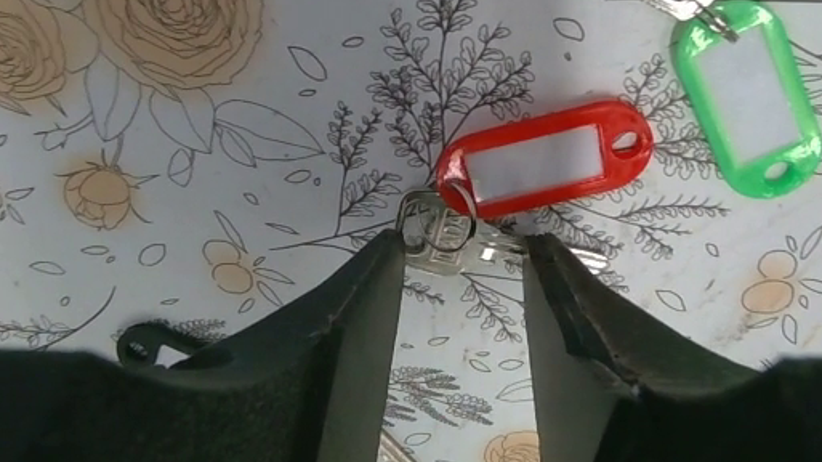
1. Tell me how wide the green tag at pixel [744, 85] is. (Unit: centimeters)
Somewhere near 2.2 cm.
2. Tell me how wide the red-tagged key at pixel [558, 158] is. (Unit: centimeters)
Somewhere near 2.0 cm.
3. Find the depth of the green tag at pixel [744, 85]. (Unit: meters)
Maybe 0.130 m.
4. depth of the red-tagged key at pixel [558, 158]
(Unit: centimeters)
Maybe 14.1 cm.
